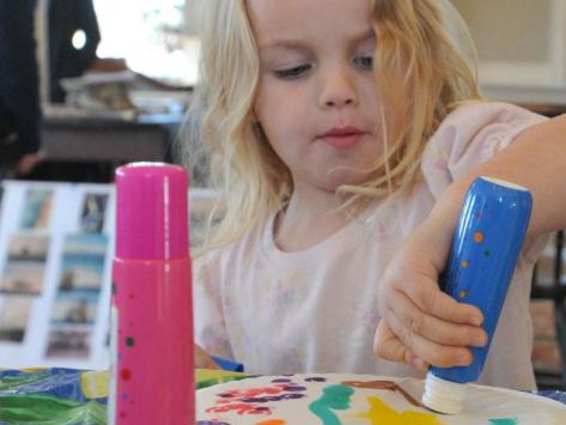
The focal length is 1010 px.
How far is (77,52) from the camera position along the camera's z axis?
9.82 feet

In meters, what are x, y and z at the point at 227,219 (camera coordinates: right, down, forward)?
(-0.06, 0.01, 1.17)

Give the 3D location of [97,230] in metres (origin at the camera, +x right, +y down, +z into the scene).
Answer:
(-0.34, 0.03, 1.87)

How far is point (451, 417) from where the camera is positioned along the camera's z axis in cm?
60

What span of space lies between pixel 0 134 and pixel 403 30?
104 cm

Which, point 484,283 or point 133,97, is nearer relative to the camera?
point 484,283

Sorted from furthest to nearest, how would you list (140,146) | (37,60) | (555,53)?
(555,53) > (140,146) > (37,60)

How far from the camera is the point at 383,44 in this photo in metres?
0.92

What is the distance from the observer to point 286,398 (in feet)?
2.12

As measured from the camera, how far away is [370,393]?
2.15 feet

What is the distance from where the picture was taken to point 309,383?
690 mm

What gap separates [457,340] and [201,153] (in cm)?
84

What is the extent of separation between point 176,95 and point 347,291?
2.45 m

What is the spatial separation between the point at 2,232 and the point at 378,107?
1149mm

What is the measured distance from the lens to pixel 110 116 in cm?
247

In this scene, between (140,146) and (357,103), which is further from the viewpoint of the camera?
(140,146)

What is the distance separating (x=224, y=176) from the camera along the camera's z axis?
3.94 feet

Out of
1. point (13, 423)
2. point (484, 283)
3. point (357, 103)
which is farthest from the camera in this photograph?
point (357, 103)

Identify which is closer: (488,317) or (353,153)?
(488,317)

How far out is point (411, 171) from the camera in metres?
0.99

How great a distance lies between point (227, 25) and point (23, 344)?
103cm

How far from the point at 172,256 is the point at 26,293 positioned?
1.52 meters

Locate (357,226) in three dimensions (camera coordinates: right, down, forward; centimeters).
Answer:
(8, 2, 106)
